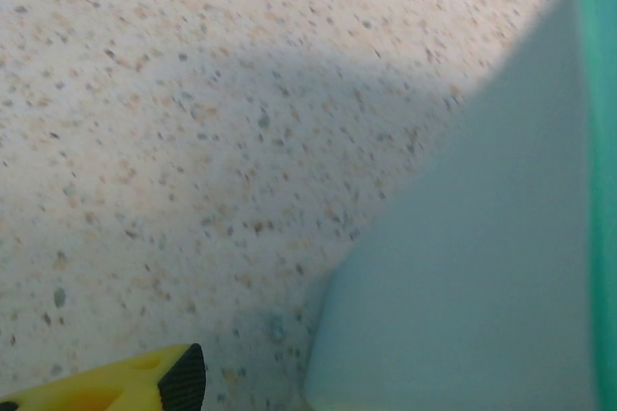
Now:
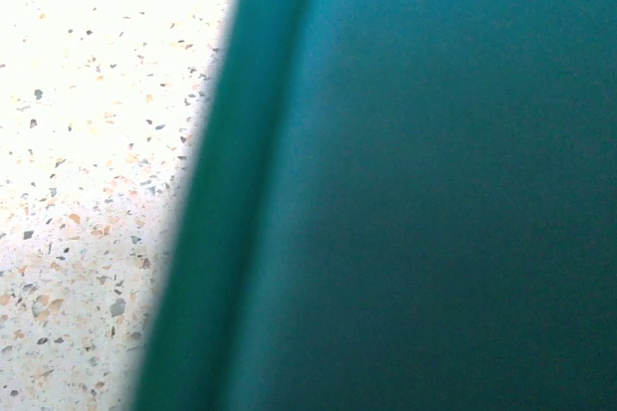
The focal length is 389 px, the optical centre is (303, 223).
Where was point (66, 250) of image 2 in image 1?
[217, 73]
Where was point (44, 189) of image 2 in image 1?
[195, 25]
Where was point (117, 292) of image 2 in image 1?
[263, 110]
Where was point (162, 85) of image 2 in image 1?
out of view
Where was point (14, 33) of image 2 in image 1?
out of view
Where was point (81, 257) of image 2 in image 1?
[231, 80]
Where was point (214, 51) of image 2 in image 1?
out of view
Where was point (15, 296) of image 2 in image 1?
[175, 100]
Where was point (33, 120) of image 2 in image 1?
out of view
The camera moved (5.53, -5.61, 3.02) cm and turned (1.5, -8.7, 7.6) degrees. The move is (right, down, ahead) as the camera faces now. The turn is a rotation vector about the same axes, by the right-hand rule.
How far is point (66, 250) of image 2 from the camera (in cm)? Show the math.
Same point in image 1: (217, 73)
Lens distortion: small
With the camera's turn undone = (217, 73) rotated by (-1.5, 8.7, -7.6) degrees = (260, 97)
Parallax in x = 260 - 66 = 194 px
Pixels from centre = 260 - 303 = -43 px
Depth = (focal length · move right - pixels from centre · move ahead) / parallax = (389 · 5.53 - (-43) · 3.02) / 194 = (2151.17 - (-129.86)) / 194 = 2281.03 / 194 = 11.8 cm
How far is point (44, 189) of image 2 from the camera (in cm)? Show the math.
Same point in image 1: (195, 25)
Lens distortion: small
With the camera's turn undone = (195, 25) rotated by (-1.5, 8.7, -7.6) degrees = (234, 55)
Parallax in x = 234 - 44 = 190 px
Pixels from centre = 234 - 303 = -69 px
Depth = (focal length · move right - pixels from centre · move ahead) / parallax = (389 · 5.53 - (-69) · 3.02) / 190 = (2151.17 - (-208.38)) / 190 = 2359.55 / 190 = 12.4 cm
